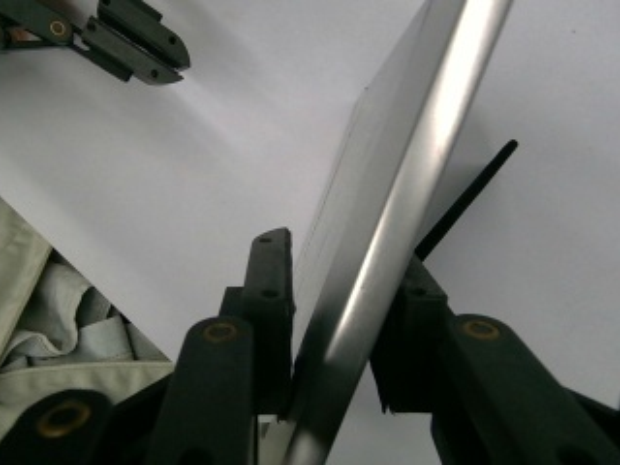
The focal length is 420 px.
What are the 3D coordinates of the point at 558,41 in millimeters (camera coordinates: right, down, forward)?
(113, -87, 197)

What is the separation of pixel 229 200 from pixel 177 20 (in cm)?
10.3

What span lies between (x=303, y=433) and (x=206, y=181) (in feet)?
0.606

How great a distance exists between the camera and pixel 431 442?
0.217 m

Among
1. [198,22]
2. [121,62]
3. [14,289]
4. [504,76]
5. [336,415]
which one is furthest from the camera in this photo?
[14,289]

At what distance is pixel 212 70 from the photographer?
0.735 ft

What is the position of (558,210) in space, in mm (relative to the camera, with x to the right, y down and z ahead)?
(116, -10, 201)

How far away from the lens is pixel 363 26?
0.690 ft

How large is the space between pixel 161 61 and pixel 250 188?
3.00 inches

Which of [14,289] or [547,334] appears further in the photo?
[14,289]

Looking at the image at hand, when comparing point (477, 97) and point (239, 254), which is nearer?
point (477, 97)

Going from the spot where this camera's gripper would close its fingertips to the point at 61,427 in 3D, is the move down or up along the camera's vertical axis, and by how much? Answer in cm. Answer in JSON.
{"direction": "down", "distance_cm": 1.8}

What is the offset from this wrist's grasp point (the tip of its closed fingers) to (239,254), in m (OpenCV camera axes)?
(-0.041, 0.006, 0.115)

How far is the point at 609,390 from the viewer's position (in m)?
0.204

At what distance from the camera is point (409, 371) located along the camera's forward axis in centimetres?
7.6

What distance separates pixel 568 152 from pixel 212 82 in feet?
0.587

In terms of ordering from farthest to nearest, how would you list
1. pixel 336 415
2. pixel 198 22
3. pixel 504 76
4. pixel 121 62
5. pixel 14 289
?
pixel 14 289 > pixel 198 22 > pixel 504 76 > pixel 121 62 > pixel 336 415

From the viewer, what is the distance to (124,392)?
0.823 feet

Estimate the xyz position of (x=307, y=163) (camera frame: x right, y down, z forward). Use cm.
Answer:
(-0.2, -3.6, 21.9)

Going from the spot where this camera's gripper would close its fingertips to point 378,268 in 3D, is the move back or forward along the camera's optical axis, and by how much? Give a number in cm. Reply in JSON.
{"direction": "back", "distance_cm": 5.6}

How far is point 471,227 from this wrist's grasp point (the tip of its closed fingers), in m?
0.122

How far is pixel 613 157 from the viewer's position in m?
0.197

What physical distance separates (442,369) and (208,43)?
0.693 feet

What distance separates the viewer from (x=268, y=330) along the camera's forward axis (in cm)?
7.3

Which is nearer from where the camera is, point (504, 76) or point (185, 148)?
point (504, 76)

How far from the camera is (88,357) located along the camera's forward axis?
9.91 inches

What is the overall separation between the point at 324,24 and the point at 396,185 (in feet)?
0.615
